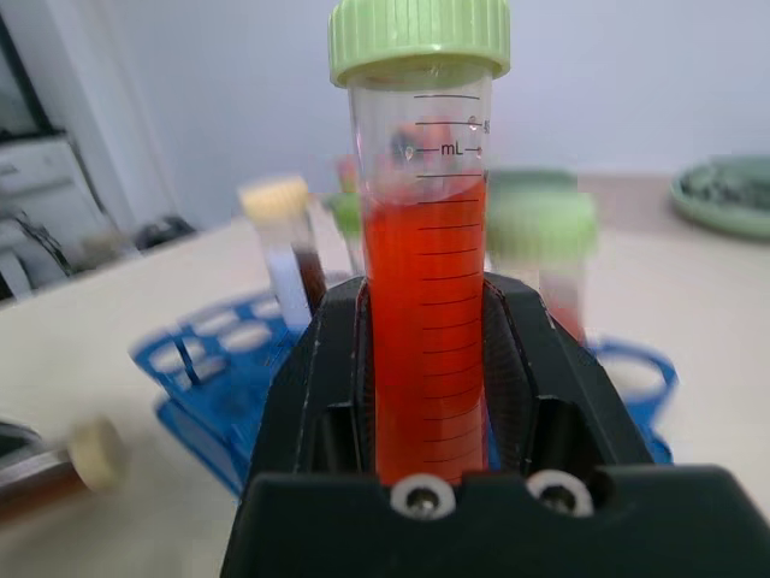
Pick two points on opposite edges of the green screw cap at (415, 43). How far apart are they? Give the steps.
Actual span ≈ 2.9 cm
Opposite edges: (329, 43), (509, 43)
Span in pixels = 509 − 329 = 180 px
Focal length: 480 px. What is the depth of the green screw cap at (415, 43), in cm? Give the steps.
Distance = focal length × actual span ÷ span in pixels = 480 × 2.9 ÷ 180 = 7.7 cm
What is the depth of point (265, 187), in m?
0.229
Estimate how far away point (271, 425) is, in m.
0.065
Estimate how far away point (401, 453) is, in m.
0.098
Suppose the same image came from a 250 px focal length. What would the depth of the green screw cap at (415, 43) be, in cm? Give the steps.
Distance = focal length × actual span ÷ span in pixels = 250 × 2.9 ÷ 180 = 4.0 cm
